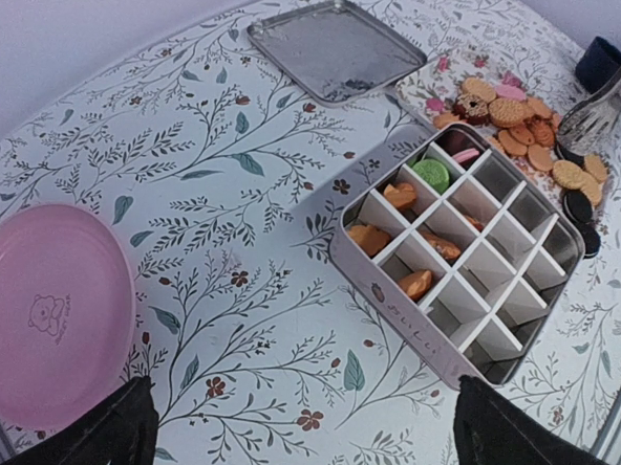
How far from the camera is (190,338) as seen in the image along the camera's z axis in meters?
0.26

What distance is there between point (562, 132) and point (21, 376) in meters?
0.64

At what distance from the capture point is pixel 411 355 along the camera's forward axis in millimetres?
274

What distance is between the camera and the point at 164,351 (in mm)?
256

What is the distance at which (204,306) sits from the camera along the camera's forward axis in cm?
27.6

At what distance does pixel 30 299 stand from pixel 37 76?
0.28 metres

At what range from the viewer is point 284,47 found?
415 millimetres

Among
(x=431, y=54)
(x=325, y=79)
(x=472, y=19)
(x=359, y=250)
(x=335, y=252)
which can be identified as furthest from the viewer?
(x=472, y=19)

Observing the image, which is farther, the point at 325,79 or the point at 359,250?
the point at 325,79

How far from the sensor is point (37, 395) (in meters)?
0.22

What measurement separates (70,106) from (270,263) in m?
0.32

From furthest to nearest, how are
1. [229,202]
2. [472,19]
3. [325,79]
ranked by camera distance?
[472,19] → [325,79] → [229,202]

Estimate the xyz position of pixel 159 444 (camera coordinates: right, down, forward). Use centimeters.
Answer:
(-11.4, 16.4, 22.5)

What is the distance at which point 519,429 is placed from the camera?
63 millimetres

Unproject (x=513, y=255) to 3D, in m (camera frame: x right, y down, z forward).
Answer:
(0.185, 0.022, 0.291)

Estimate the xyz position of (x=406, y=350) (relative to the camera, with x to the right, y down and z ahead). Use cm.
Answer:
(7.8, 9.7, 27.5)

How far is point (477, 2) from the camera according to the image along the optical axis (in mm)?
555

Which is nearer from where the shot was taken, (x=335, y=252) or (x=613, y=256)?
(x=335, y=252)

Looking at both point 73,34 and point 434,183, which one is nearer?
point 434,183

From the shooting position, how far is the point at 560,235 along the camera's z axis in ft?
0.92

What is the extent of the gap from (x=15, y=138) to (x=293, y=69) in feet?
1.18

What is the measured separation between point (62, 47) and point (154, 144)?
196 millimetres

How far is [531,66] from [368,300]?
501mm
